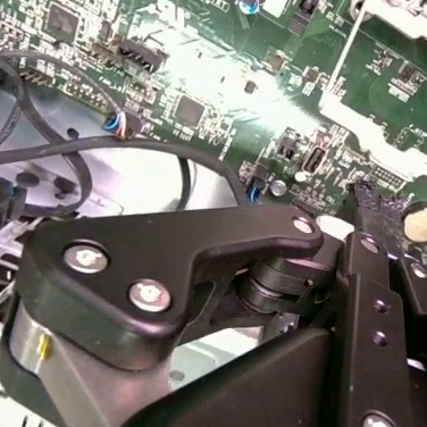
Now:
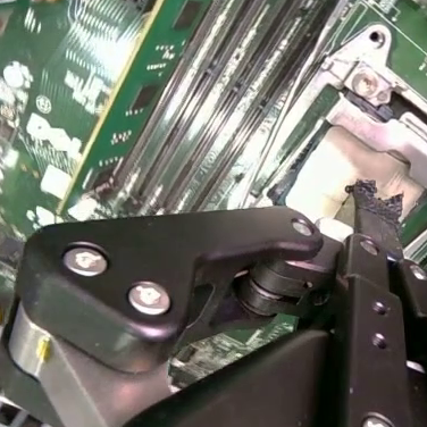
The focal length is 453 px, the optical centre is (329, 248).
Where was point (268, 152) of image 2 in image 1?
out of view
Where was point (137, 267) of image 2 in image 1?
on the gripper
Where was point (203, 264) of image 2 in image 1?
on the gripper
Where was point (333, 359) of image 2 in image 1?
on the gripper
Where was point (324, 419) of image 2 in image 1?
on the gripper
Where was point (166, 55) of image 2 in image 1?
out of view
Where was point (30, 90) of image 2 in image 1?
out of view
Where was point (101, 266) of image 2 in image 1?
on the gripper
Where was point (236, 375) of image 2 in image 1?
on the gripper
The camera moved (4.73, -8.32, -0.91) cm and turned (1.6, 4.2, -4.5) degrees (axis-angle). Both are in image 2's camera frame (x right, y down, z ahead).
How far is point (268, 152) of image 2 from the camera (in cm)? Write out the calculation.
Same point in image 1: out of view, so can't triangulate
Depth: about 16.8 cm
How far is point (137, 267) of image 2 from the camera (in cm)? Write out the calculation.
Same point in image 1: it moves with the camera, so can't triangulate
Depth: about 7.5 cm
